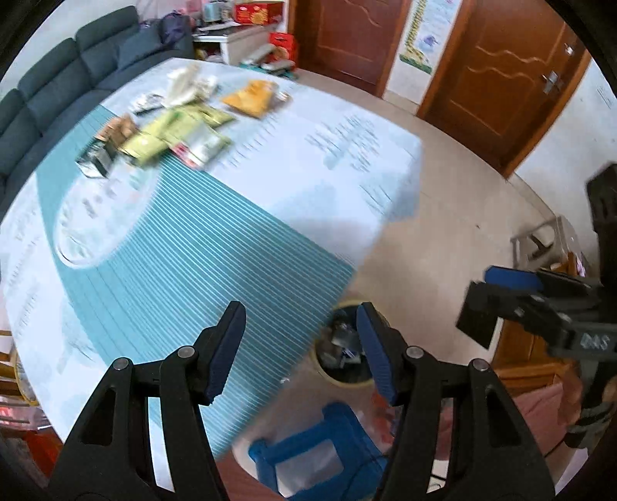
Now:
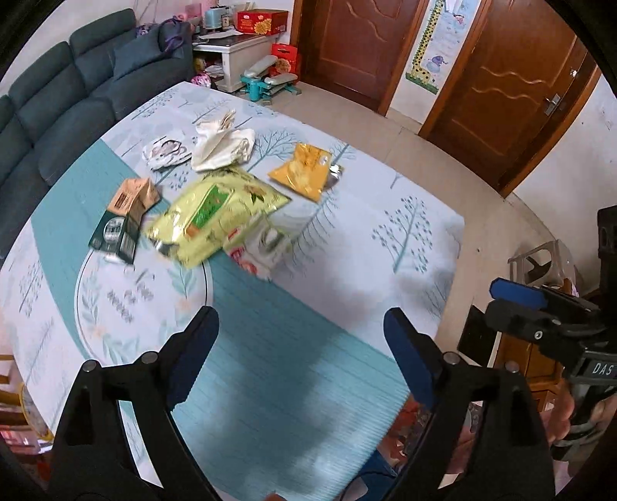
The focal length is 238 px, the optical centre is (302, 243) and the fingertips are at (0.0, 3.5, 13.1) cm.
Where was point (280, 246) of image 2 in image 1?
[217, 147]
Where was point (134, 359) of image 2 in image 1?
[88, 246]
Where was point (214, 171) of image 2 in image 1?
[181, 106]
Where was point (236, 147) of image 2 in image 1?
[198, 85]
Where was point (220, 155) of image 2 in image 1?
[186, 94]
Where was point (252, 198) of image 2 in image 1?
[201, 115]
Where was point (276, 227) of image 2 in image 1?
[220, 136]
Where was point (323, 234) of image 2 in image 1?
[260, 140]
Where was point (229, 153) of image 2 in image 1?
[192, 91]
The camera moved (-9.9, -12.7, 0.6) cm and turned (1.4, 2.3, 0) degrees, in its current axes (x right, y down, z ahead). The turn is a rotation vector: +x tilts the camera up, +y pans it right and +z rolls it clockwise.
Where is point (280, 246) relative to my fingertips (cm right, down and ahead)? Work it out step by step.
Same point in image 1: (217, 147)
Lens distortion: too large to triangulate
Depth by eye ≈ 28.8 cm
Right of the camera = (x - centre x) * depth / focal length = (280 - 302) * 28.8 / 238 = -2.7 cm
Down from the camera = (y - centre y) * depth / focal length = (246 - 243) * 28.8 / 238 = 0.4 cm
From the fingertips = (right, down, depth) - fingertips = (-2.7, 0.4, 28.8) - (0.0, 3.5, 13.1) = (-2.7, -3.1, 15.7) cm
Between the fingers? no
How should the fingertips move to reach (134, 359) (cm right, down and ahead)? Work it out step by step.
Same point in image 1: (88, 246)
Lens distortion: too large to triangulate
Depth by eye ≈ 20.2 cm
Right of the camera ≈ -19.8 cm
Down from the camera ≈ 13.8 cm
From the fingertips = (right, down, depth) - fingertips = (-19.8, 13.8, 20.2) - (0.0, 3.5, 13.1) = (-19.8, 10.3, 7.1) cm
Between the fingers? no
